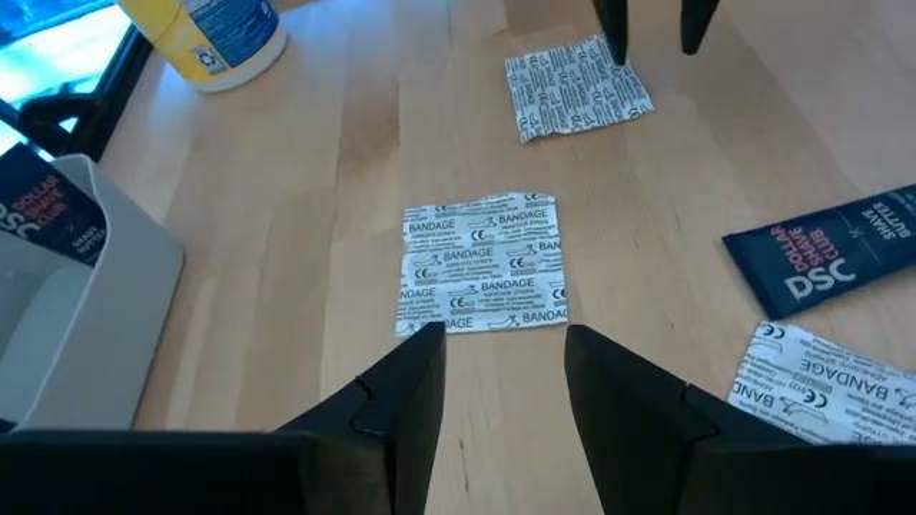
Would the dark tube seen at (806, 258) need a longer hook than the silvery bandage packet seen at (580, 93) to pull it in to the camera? No.
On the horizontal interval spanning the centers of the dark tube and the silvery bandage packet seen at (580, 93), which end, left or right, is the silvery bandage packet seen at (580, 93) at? Left.
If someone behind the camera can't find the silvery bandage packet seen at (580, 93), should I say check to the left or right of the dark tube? Left.
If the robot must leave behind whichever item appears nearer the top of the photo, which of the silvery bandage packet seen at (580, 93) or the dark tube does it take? The dark tube.
